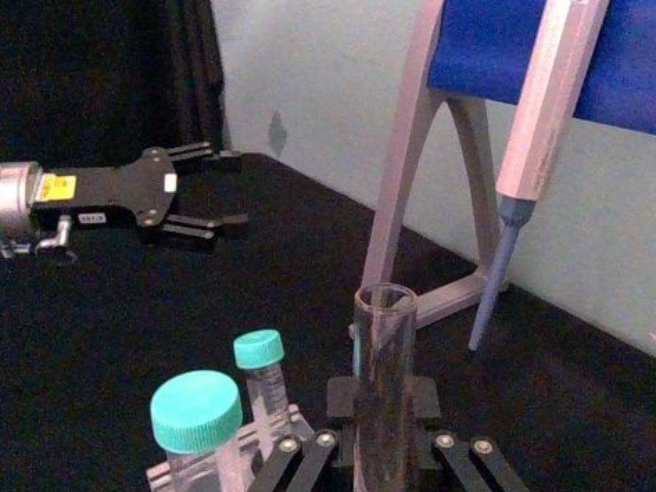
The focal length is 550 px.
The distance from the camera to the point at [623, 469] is 0.324 m.
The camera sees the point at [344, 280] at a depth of 0.542 m.
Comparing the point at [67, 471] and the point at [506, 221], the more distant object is the point at [67, 471].
